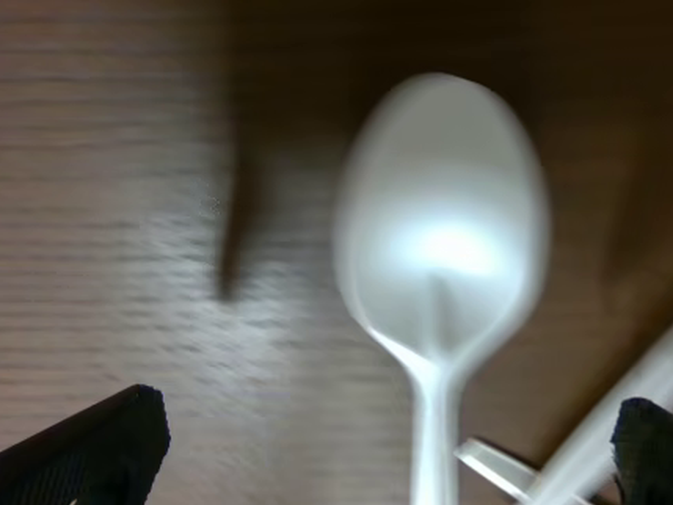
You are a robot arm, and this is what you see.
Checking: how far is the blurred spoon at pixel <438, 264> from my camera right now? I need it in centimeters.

~10.4 centimeters

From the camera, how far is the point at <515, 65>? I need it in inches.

~3.5 inches

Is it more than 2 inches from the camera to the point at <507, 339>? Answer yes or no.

Yes

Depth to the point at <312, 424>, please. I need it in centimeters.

~13.2 centimeters

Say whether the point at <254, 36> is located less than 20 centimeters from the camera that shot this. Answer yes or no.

Yes

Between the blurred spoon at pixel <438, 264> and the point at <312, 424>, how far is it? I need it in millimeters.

~57 millimeters

